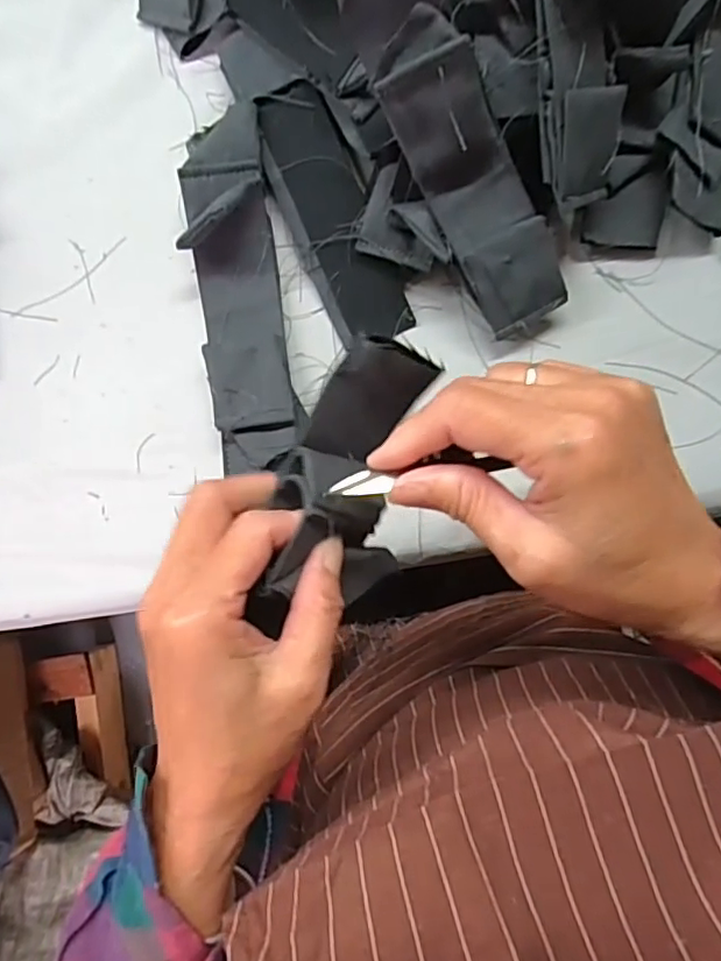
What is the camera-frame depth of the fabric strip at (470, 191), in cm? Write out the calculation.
Opposite edges: (405, 20), (534, 322)
Actual size across the line of sight ≈ 16.6 cm
Size in the image = √((534 − 405)² + (322 − 20)²) = 328 px
Focal length ≈ 650 px
Depth = focal length × actual size ÷ size in the image = 650 × 16.6 ÷ 328 = 32.9 cm
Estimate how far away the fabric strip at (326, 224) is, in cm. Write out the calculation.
Opposite edges: (282, 92), (384, 336)
Actual size across the line of sight ≈ 15.4 cm
Size in the image = √((384 − 282)² + (336 − 92)²) = 264 px
Depth = focal length × actual size ÷ size in the image = 650 × 15.4 ÷ 264 = 37.9 cm
